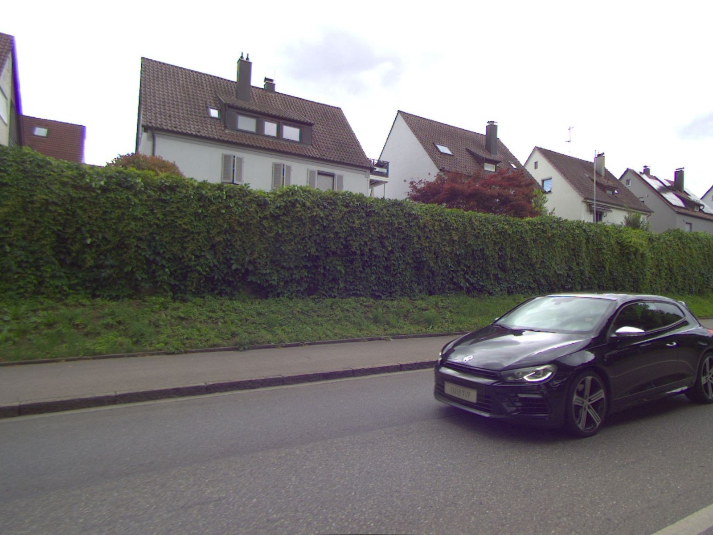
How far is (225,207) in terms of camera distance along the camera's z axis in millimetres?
10970

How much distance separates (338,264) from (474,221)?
211 inches

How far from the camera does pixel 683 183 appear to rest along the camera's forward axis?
48192 millimetres

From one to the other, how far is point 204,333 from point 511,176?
18.7m

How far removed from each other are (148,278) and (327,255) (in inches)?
178

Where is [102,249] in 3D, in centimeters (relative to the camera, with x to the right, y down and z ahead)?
(-563, -39, 992)

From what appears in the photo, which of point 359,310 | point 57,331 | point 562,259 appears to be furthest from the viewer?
point 562,259

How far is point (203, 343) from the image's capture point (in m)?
8.58

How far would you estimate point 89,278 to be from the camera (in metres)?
9.74

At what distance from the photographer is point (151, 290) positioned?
10318 millimetres

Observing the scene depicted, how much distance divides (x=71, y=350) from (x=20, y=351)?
27.3 inches

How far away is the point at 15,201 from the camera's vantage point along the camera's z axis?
890cm

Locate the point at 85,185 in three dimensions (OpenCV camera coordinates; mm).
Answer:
(-5845, -1690, 9670)

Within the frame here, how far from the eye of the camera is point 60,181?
9.40 meters

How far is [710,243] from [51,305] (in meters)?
28.3

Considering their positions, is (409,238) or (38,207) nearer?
(38,207)

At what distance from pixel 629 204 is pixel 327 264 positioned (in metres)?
36.7

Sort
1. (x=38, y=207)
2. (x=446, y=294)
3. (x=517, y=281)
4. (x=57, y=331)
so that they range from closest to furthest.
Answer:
(x=57, y=331) → (x=38, y=207) → (x=446, y=294) → (x=517, y=281)

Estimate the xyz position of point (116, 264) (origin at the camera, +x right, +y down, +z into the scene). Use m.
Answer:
(-5.41, -0.06, 10.10)

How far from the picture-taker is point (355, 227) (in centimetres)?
1272

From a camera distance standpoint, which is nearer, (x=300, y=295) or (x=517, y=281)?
(x=300, y=295)

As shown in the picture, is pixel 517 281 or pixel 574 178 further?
pixel 574 178

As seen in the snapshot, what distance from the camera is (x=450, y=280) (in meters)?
14.5
